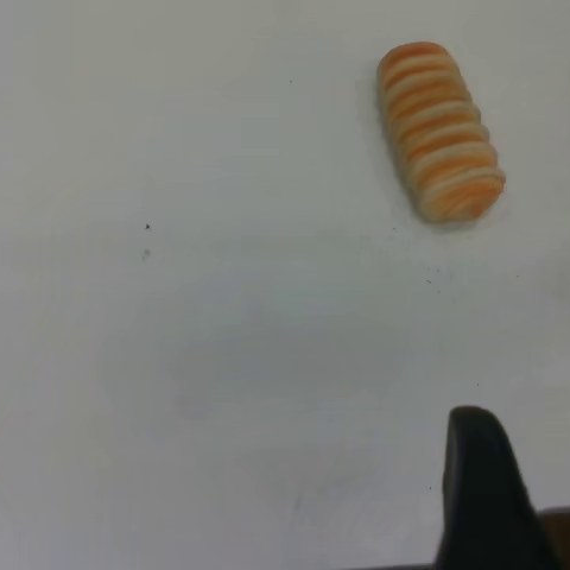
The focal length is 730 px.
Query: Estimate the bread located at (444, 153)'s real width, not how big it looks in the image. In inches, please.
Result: 2.4 inches
